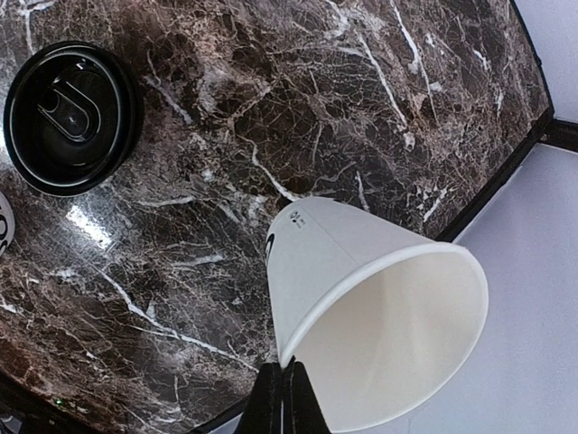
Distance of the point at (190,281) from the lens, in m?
approximately 0.243 m
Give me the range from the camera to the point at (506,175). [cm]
approximately 29.7 cm
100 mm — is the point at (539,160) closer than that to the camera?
no
